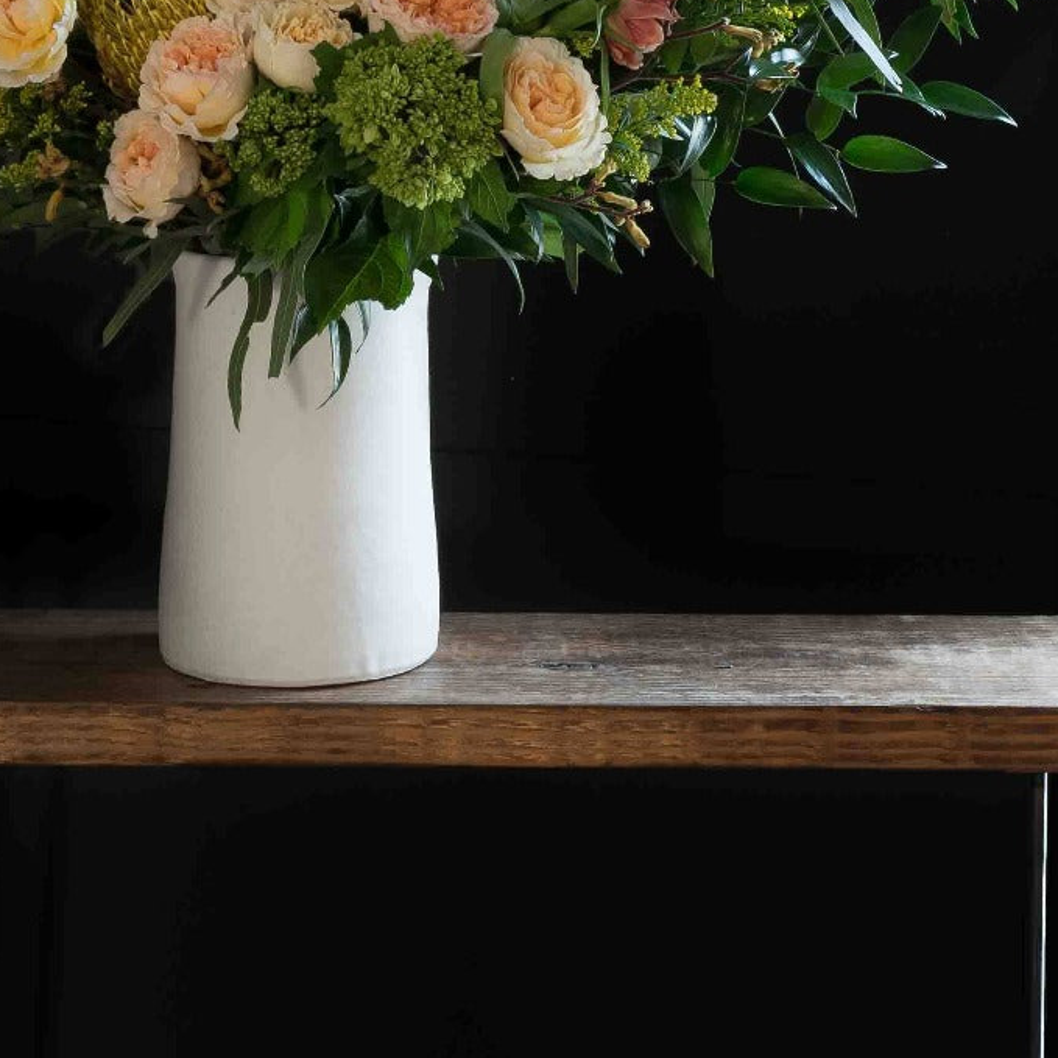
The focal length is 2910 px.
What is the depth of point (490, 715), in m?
1.719
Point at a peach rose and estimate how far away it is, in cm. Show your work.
Position in the image: (552, 111)
Opposite edges: (530, 38), (572, 178)
Size in the image = √((572 - 530)² + (178 - 38)²) = 146 px
Real size ≈ 8.0 cm
Depth = focal length × real size / size in the image = 2910 × 8.0 / 146 = 159.5 cm
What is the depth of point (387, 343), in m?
1.771
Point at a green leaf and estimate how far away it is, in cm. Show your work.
Position in the image: (243, 337)
Opposite edges: (234, 424), (262, 271)
Size in the image = √((262 - 234)² + (424 - 271)²) = 156 px
Real size ≈ 9.1 cm
Depth = focal length × real size / size in the image = 2910 × 9.1 / 156 = 169.8 cm
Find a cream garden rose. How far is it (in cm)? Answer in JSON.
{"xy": [17, 13], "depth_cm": 161.2}
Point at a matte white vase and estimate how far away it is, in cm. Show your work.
Position in the image: (296, 500)
Opposite edges: (225, 260), (309, 684)
Size in the image = √((309 - 225)² + (684 - 260)²) = 432 px
Real size ≈ 26.3 cm
Depth = focal length × real size / size in the image = 2910 × 26.3 / 432 = 177.2 cm
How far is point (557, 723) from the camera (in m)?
1.717
